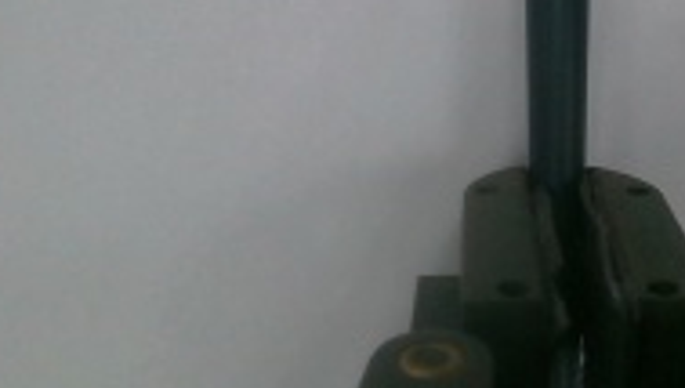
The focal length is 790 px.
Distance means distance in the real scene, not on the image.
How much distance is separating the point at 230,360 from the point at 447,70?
0.171ft

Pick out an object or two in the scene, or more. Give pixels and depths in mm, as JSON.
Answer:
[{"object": "dark handle", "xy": [556, 23], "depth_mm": 88}]

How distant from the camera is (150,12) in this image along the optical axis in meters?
0.11

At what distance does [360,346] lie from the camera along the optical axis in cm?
11.6

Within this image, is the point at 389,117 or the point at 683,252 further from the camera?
the point at 389,117

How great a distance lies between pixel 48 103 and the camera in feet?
0.38

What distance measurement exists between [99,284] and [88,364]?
0.01 meters

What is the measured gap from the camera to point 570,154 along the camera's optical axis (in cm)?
8.9

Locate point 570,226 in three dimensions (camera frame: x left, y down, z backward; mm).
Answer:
(-26, 4, -88)

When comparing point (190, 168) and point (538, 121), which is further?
point (190, 168)

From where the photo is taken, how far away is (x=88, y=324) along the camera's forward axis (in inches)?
4.69

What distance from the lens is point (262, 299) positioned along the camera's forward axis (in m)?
0.12

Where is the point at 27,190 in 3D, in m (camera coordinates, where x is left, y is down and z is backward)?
(0.042, -0.001, -0.117)

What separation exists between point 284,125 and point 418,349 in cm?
5.1

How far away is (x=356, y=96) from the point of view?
11.2 centimetres

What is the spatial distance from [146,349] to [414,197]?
44 mm

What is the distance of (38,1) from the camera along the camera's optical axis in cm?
11.4
